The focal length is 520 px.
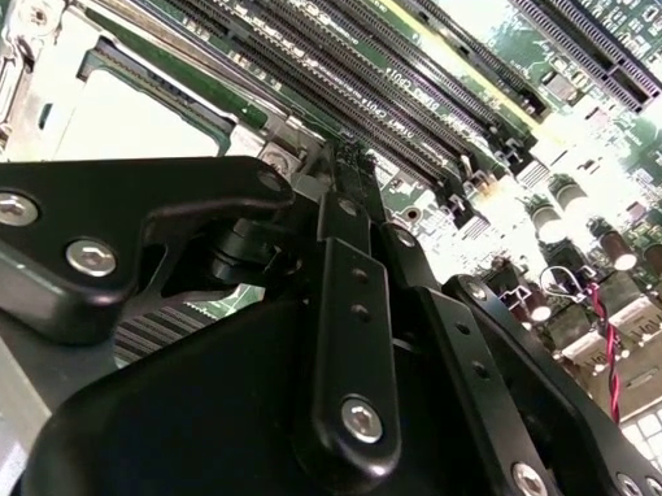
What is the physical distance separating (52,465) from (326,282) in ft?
0.170

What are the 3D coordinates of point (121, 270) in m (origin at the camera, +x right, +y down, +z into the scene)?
(-0.030, 0.003, 0.073)

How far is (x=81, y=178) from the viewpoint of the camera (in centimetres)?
8.4

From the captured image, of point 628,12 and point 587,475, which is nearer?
point 587,475

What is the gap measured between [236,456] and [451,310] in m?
0.057

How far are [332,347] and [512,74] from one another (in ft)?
0.319

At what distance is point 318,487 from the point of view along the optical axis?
63 mm

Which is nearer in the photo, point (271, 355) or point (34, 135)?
point (271, 355)

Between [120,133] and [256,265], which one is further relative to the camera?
[120,133]

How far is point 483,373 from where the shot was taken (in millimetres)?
91

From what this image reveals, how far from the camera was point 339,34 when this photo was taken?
0.132 m

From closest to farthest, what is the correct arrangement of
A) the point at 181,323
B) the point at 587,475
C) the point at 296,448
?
the point at 296,448
the point at 587,475
the point at 181,323

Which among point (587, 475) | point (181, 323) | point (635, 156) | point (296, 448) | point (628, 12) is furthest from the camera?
point (181, 323)

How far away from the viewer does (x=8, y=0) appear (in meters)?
0.129

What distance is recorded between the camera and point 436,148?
14.8cm

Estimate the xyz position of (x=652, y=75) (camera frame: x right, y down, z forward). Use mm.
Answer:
(78, -42, 130)

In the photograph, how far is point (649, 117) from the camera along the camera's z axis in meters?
0.146

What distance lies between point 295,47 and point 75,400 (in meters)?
0.104

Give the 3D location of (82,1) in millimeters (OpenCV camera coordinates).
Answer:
(-62, -61, 126)

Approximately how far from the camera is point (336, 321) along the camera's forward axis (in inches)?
3.25

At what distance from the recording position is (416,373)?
0.093 metres

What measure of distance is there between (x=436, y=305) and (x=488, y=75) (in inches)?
2.71

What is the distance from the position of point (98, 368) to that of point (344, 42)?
0.330 ft
